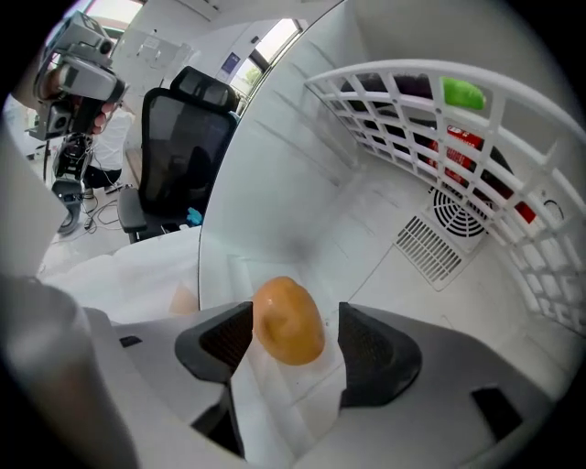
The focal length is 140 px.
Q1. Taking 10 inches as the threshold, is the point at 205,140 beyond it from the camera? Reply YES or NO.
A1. YES

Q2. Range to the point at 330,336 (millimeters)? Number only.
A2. 182

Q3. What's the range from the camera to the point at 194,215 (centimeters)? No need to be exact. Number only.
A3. 65

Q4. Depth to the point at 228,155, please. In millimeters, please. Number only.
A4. 146

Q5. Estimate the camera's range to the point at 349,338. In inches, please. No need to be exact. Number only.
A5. 3

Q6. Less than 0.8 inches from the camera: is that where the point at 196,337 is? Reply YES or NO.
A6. NO

